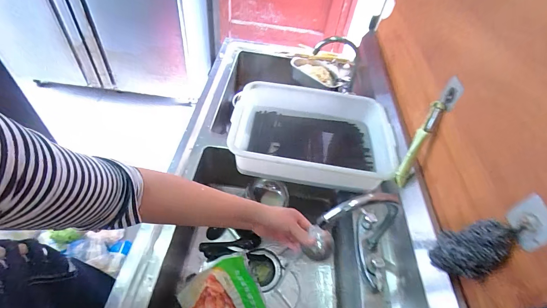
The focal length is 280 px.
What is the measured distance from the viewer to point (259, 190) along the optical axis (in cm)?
78.3

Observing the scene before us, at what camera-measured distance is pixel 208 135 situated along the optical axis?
2.586 ft

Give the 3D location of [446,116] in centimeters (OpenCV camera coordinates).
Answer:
(34.2, -7.3, 55.5)

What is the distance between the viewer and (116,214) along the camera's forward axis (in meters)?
0.335

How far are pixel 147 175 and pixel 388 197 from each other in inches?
14.77

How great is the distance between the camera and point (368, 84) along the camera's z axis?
0.905 m

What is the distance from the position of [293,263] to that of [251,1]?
1.538 metres

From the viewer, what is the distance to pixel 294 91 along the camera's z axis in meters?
0.816

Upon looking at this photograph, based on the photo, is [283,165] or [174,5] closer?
[283,165]

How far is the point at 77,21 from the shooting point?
140.6 cm

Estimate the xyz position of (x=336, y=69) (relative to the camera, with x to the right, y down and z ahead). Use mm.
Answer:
(246, -328, 1090)

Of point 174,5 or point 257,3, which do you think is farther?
point 257,3

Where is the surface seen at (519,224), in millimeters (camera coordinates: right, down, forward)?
(327, 94, 373)

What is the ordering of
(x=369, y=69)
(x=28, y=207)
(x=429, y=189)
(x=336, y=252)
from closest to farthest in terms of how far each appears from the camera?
(x=28, y=207) < (x=429, y=189) < (x=336, y=252) < (x=369, y=69)

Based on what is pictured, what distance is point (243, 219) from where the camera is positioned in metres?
0.483

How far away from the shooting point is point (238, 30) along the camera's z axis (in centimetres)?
194.4

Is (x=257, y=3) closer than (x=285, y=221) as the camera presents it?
No

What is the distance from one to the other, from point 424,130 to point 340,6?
1.401 metres

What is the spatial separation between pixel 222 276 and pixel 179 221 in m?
0.246

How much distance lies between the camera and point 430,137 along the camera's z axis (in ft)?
1.910

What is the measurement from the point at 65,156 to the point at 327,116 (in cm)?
69.9

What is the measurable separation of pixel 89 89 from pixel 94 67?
44.7 centimetres

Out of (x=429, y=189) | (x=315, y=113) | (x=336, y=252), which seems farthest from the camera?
(x=315, y=113)
